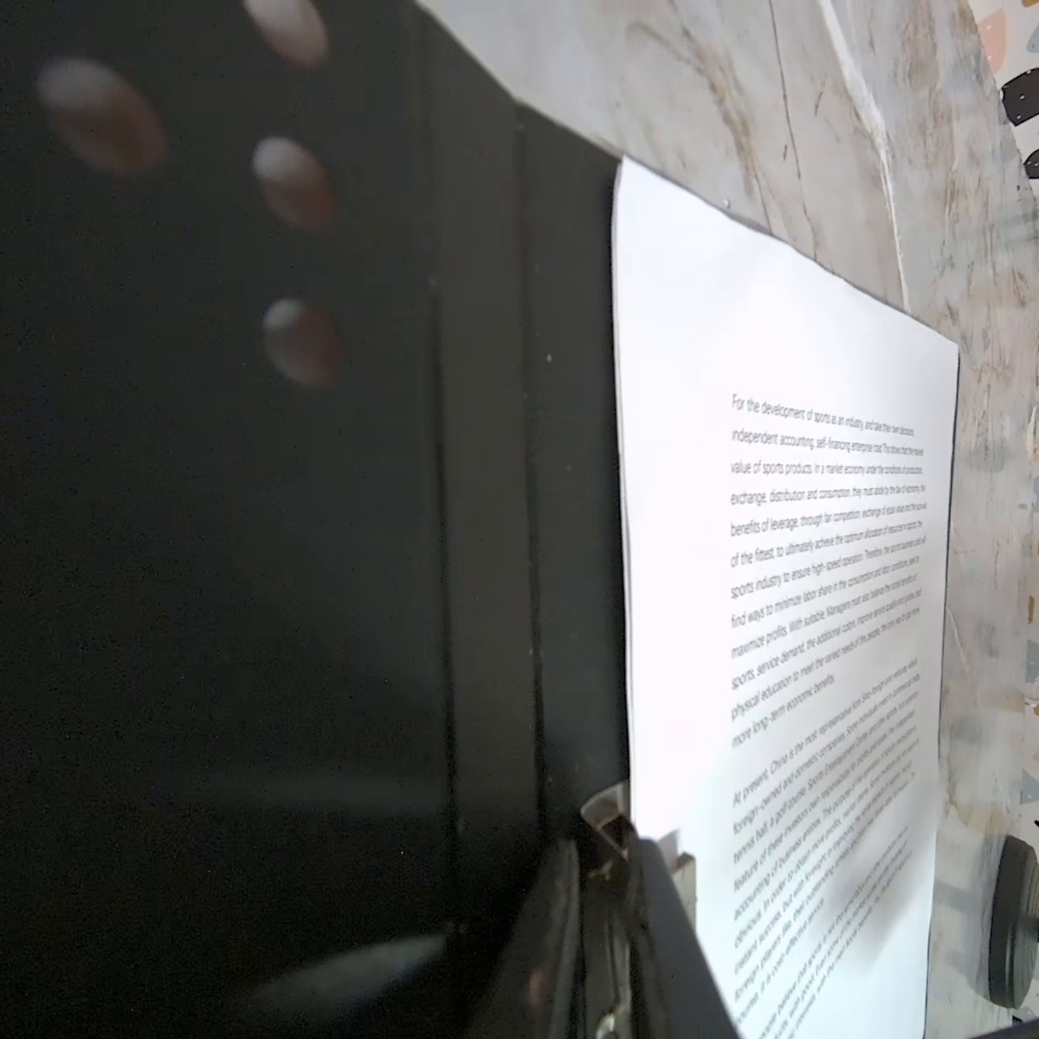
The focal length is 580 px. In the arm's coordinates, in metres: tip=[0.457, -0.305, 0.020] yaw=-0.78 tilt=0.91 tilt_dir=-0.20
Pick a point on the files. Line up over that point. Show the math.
Files: pixel (771, 448)
Going straight down, the gripper lands at: (595, 883)
Offset right in the image ~ 0.066 m
Offset up in the image ~ 0.072 m
Image right, in the arm's axes = (cos(yaw), sin(yaw)) = (cos(-0.78), sin(-0.78)) = (0.711, -0.703)
Image up, in the arm's axes = (-sin(yaw), cos(yaw)) = (0.703, 0.711)
Move = offset right * image right + offset up * image up = 0.066 * (0.711, -0.703) + 0.072 * (0.703, 0.711) = (0.098, 0.005) m
Goal = tip + move = (0.457, -0.305) + (0.098, 0.005) = (0.555, -0.300) m
Length of the move = sqrt(0.098**2 + 0.005**2) = 0.098 m
Lined up before the move (within 0.02 m)? 0.098 >= 0.02, so no
